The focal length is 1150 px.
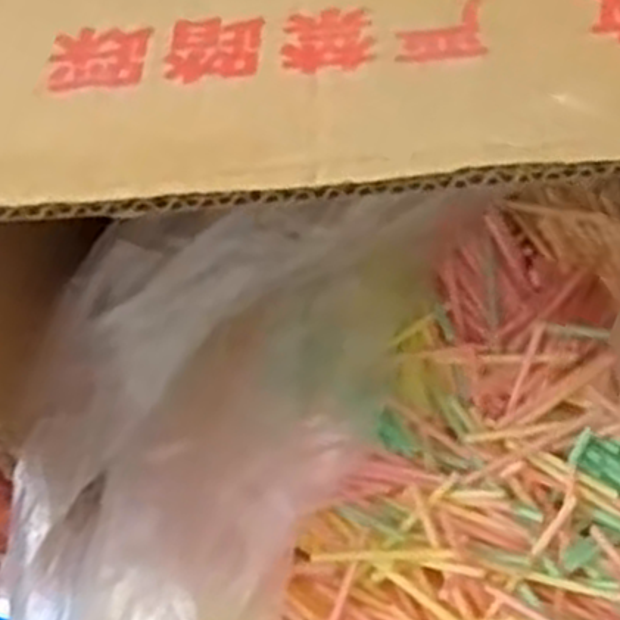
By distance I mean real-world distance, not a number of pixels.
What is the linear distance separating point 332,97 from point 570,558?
0.738 ft

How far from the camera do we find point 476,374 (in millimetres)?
487

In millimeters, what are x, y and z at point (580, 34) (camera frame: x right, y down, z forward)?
(79, -81, 327)

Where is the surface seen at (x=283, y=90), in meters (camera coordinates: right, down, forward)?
(-0.007, -0.063, 0.327)

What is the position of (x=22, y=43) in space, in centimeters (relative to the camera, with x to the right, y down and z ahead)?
(-8.5, -8.0, 35.4)

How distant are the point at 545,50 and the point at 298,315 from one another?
16.3cm

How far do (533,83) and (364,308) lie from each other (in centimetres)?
16.6

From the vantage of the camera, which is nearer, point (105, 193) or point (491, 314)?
point (105, 193)

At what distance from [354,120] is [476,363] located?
0.640 feet

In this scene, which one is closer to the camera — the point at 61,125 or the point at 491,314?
the point at 61,125

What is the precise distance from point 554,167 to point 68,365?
0.21 m

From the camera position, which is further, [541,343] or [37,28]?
[541,343]

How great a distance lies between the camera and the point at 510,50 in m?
0.33

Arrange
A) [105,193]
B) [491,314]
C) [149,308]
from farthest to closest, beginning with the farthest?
[491,314] > [149,308] > [105,193]

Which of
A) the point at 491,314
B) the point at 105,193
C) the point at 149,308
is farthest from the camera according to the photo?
the point at 491,314

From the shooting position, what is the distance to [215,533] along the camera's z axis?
0.43 metres

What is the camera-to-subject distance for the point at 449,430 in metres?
0.48

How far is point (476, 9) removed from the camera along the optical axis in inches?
13.36

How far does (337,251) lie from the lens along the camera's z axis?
0.45m

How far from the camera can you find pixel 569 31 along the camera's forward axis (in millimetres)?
328

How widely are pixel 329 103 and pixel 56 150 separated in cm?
7.5

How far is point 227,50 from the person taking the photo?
34.1 cm

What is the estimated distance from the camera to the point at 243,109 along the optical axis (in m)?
0.32
